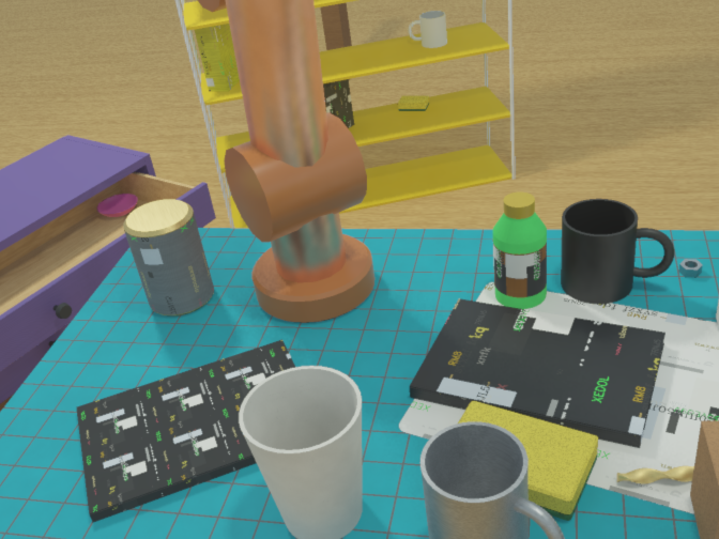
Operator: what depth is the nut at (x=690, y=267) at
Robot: 843 millimeters.
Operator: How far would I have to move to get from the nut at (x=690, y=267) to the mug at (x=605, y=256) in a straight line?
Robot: 114 millimeters.
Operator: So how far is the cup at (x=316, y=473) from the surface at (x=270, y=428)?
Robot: 74 millimeters.
